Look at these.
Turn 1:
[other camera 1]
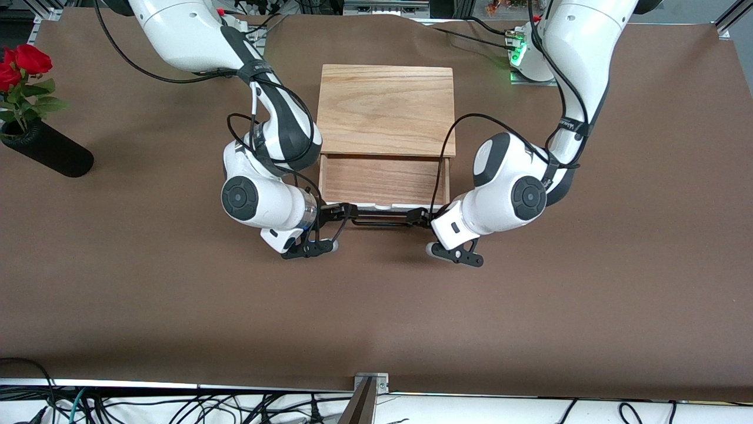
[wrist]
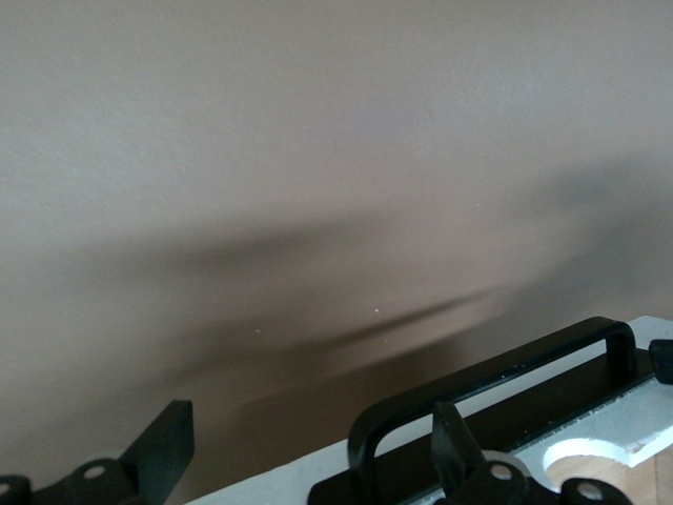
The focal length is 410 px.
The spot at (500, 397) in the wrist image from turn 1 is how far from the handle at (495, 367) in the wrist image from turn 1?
0.9 inches
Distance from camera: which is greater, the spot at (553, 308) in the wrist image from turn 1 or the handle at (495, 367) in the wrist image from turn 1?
The spot at (553, 308) in the wrist image from turn 1
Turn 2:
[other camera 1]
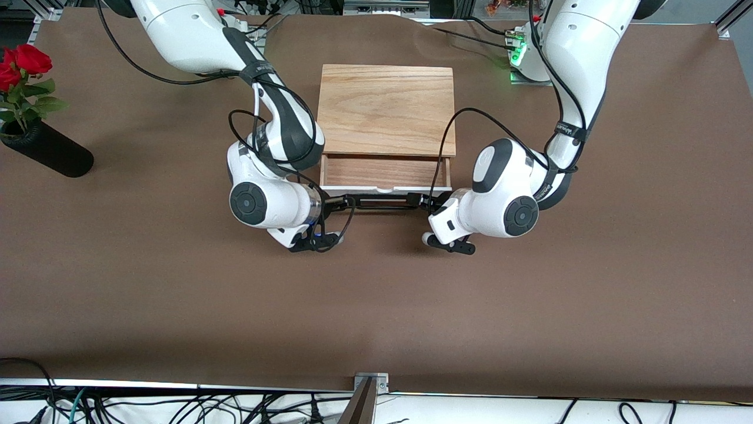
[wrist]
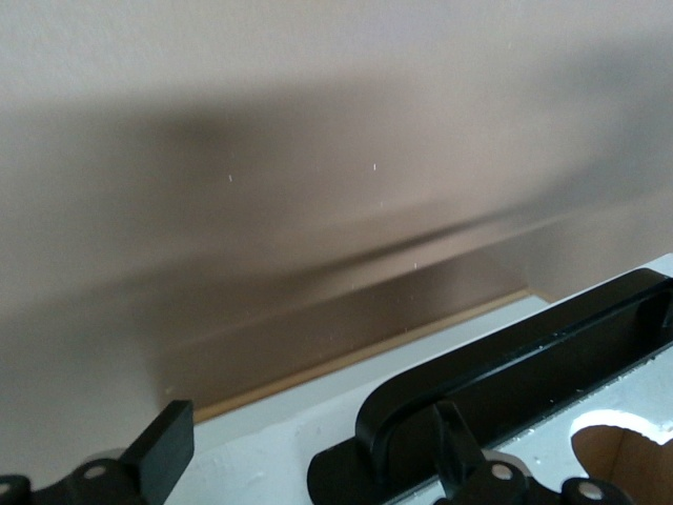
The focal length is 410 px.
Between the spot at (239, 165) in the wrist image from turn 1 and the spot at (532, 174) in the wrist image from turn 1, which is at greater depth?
The spot at (532, 174) in the wrist image from turn 1
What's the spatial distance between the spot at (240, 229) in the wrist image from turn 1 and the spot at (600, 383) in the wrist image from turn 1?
9.3 inches
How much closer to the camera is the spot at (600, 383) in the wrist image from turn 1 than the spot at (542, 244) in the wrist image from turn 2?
6.7 inches
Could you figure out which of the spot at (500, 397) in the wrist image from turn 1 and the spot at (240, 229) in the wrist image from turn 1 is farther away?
The spot at (240, 229) in the wrist image from turn 1
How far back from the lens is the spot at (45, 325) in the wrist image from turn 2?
8.8 inches
